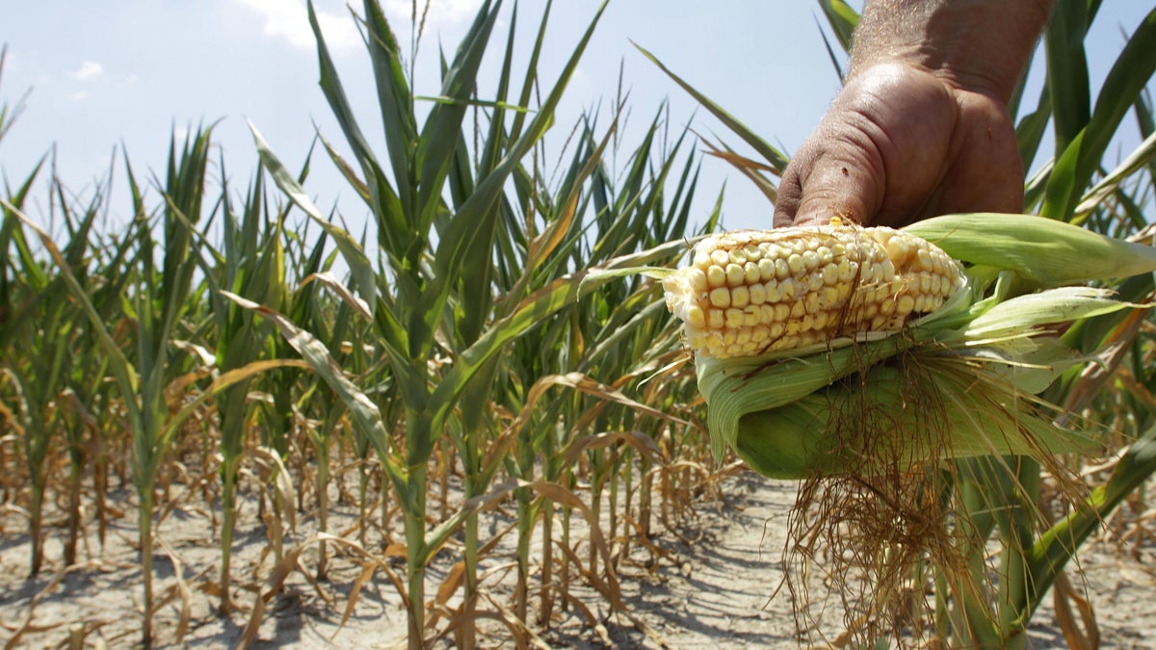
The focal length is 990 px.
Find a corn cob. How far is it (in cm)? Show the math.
Position in the image: (805, 287)
Edges: (667, 303), (960, 271)
Size in pixels = √((960 − 667)² + (303 − 271)²) = 295 px
True size ≈ 12.5 cm
Distance from the camera = focal length × true size ÷ size in pixels = 990 × 12.5 ÷ 295 = 41.9 cm
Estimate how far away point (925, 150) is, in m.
0.51
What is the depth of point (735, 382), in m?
0.43
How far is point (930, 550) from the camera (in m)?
0.47
